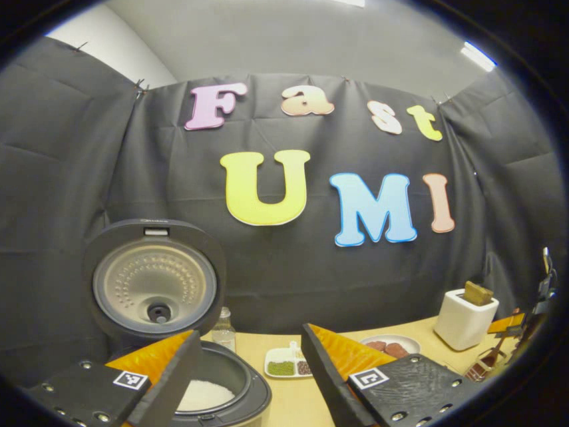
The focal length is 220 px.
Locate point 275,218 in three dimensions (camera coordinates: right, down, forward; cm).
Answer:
(-3.1, 2.2, 77.3)

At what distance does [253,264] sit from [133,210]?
55.3 cm

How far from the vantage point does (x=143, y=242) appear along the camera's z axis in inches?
9.70

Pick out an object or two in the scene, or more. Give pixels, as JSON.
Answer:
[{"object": "rice cooker", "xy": [217, 402]}]

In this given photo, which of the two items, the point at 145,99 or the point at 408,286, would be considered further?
the point at 145,99

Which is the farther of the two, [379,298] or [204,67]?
[204,67]

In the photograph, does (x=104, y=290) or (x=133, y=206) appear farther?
(x=133, y=206)

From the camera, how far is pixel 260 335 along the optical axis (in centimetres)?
65.4

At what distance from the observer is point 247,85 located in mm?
954

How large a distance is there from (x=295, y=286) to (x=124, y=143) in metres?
1.093

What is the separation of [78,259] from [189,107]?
95.7 centimetres

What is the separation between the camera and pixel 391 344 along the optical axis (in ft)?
1.565

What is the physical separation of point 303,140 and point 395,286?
2.607 feet

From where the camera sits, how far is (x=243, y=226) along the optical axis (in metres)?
0.768

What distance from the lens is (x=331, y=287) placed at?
0.751 m

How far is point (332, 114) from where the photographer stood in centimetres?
89.9

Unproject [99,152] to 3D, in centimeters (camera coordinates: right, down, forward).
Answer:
(-80.3, -33.6, 64.2)

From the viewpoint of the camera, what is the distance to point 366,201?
2.653 ft
